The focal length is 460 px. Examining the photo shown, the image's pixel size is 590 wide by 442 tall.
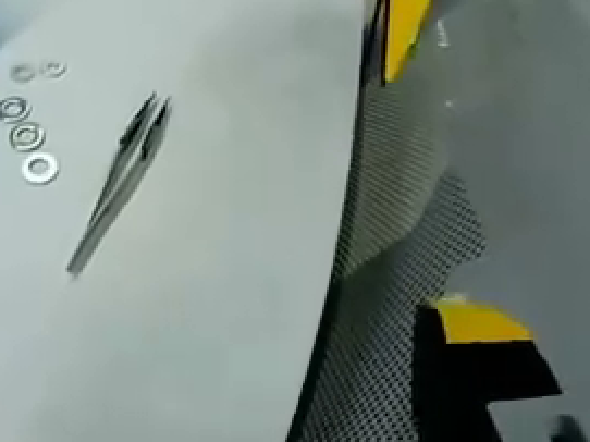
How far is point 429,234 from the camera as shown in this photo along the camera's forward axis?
10.54 inches

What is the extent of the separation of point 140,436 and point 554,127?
259mm

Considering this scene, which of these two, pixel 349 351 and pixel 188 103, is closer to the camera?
pixel 349 351

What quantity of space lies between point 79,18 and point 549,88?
32.0cm

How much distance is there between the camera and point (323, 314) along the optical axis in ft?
0.77

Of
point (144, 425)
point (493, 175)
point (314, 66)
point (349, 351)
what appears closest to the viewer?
point (144, 425)

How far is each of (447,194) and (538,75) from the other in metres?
0.09

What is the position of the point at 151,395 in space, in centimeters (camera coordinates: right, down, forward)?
(-5.3, 7.5, 17.5)

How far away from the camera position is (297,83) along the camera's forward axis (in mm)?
303

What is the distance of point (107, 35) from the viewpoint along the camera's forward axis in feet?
0.89

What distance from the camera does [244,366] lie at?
19.5 centimetres

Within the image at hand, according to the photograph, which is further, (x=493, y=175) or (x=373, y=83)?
(x=373, y=83)

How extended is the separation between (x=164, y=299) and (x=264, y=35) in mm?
216

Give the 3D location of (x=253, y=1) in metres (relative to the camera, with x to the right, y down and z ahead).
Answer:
(-0.029, -0.179, 0.346)

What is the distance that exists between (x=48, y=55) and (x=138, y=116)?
0.08 metres

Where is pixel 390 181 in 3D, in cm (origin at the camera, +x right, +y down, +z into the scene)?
(6.2, -2.3, 29.4)

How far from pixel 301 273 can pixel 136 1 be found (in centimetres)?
23.7

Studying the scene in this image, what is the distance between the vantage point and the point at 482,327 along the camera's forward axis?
0.10 m

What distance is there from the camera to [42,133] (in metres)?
0.22

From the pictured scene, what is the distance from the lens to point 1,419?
145 millimetres

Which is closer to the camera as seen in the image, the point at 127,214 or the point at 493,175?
the point at 127,214

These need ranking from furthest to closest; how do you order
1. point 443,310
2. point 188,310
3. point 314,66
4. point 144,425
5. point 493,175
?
point 314,66
point 493,175
point 188,310
point 144,425
point 443,310

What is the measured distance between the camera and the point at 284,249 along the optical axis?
0.762 feet
